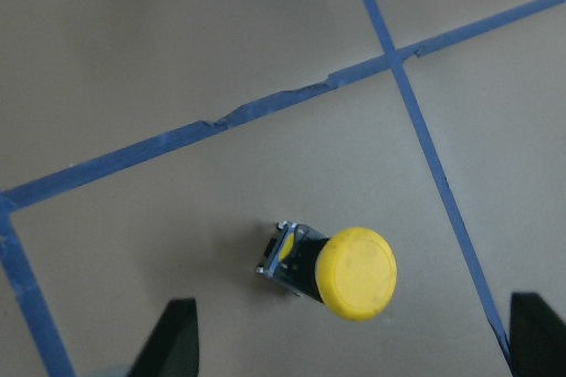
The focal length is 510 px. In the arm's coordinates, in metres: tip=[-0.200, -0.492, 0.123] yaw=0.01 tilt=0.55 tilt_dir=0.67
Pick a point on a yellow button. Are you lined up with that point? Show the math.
Yellow button: pixel (357, 271)
Going straight down, the gripper lands at: (235, 279)
Offset right in the picture: about 0.023 m
Offset up in the picture: about 0.008 m
Picture right, in the arm's axes = (cos(yaw), sin(yaw)) = (cos(0.01), sin(0.01)) = (1.000, 0.010)
Picture up, in the arm's axes = (-sin(yaw), cos(yaw)) = (-0.010, 1.000)
Move = offset right * picture right + offset up * picture up = 0.023 * (1.000, 0.010) + 0.008 * (-0.010, 1.000) = (0.023, 0.008) m
Goal = tip + move = (-0.200, -0.492) + (0.023, 0.008) = (-0.177, -0.484) m
Length of the move = sqrt(0.023^2 + 0.008^2) = 0.024 m
Lined up (within 0.02 m)? 0.024 >= 0.02, so no
